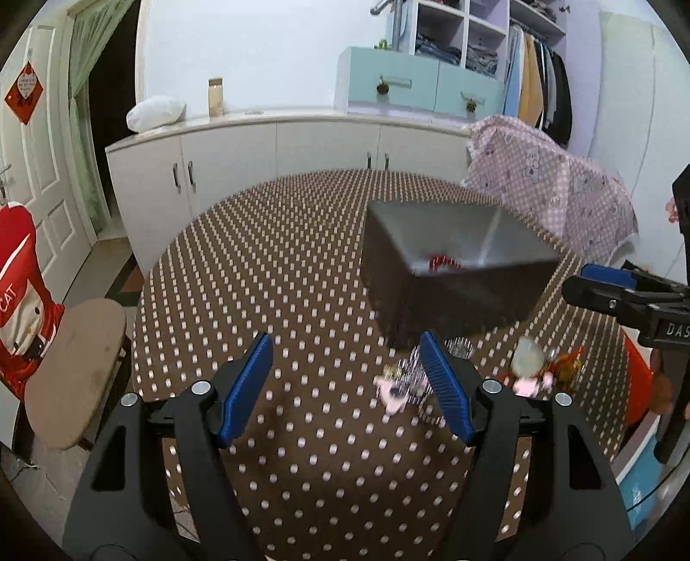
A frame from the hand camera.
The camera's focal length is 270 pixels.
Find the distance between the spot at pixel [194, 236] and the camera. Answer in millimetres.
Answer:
269 mm
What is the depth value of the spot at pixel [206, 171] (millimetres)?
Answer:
855 mm
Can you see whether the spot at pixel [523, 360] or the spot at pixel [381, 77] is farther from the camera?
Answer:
the spot at pixel [381, 77]
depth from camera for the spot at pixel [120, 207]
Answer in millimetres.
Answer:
836 mm
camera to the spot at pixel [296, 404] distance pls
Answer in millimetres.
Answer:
136 mm
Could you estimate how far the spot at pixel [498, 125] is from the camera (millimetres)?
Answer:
866 mm
